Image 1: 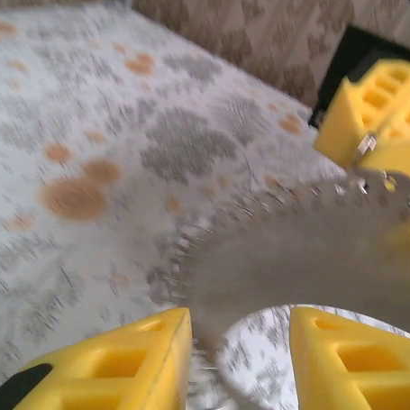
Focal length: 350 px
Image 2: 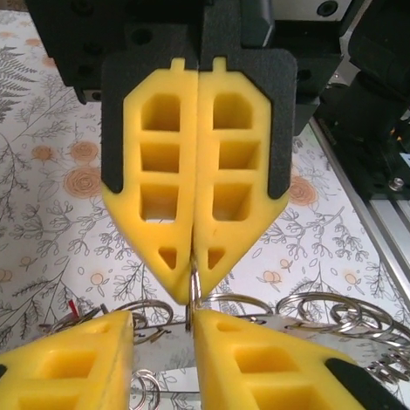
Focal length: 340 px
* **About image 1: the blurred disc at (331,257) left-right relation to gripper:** Right.
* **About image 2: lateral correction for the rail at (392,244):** Right.
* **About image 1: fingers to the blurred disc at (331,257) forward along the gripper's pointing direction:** 1.7 inches.
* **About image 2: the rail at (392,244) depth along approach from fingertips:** 7.3 inches.
